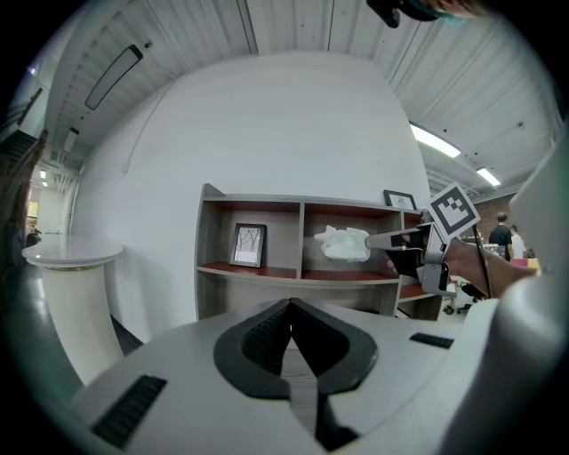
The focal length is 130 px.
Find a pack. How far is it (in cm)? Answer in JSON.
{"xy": [342, 242], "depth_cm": 26.2}
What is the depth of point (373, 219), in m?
0.46
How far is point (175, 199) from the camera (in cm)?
52.4
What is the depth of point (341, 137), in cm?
49.8
